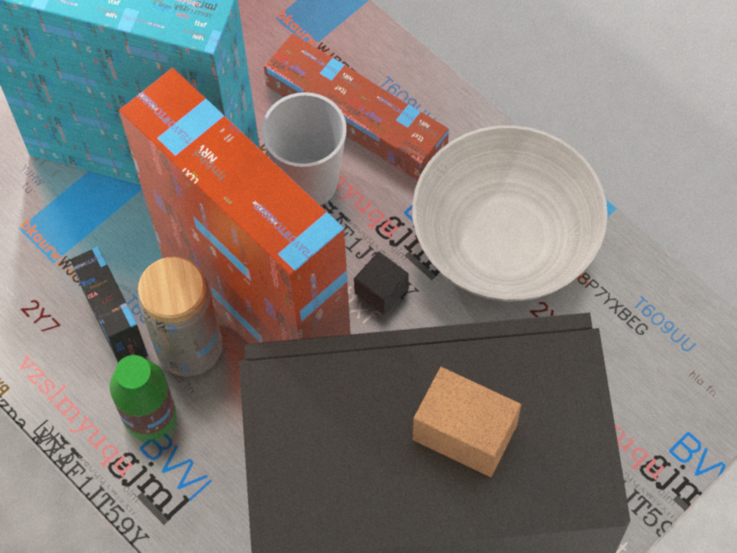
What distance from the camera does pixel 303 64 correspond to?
5.253 ft

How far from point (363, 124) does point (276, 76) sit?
0.101 metres

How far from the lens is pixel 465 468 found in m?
1.270

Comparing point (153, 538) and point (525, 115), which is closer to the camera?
point (153, 538)

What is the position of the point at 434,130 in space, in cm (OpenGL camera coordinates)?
(6.2, 13.7, -156.9)

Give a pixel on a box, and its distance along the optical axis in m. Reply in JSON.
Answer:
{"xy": [358, 105], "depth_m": 1.581}

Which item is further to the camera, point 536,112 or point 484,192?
point 536,112

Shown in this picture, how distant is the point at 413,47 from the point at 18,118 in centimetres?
39.3

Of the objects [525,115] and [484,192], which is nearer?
[484,192]

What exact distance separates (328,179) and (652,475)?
39.4cm

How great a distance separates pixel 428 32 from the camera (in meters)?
2.339

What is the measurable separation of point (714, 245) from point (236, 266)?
942mm

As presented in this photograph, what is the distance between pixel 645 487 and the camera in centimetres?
146.2

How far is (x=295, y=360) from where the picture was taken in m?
1.309

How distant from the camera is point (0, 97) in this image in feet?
5.360

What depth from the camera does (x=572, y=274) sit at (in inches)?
59.17

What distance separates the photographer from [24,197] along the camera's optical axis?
5.210 feet

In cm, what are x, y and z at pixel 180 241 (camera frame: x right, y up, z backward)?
(-16.3, 3.0, -145.4)
